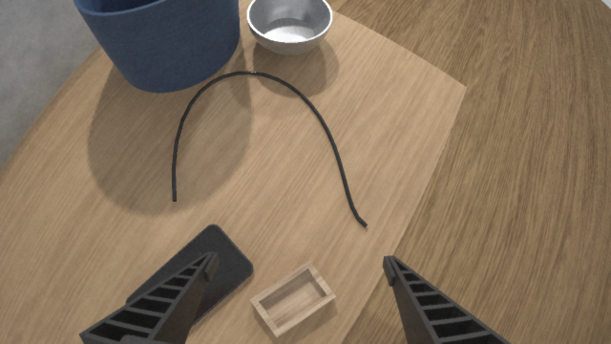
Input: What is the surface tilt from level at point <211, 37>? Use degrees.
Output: 88°
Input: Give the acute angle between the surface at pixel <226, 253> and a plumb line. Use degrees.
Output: 90°
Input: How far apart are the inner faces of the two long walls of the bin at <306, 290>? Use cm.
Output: 3.6 centimeters
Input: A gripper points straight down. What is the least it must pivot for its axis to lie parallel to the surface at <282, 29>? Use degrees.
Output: 90°
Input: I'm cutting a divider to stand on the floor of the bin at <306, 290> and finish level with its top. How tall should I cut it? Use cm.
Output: 1.2 centimeters
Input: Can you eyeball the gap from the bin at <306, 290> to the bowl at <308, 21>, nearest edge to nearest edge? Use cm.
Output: 26.5 centimeters
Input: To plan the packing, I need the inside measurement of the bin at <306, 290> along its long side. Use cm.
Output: 6.4 centimeters
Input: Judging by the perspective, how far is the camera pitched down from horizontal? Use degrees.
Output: 70°
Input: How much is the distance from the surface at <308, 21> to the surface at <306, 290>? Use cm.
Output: 38.6 centimeters
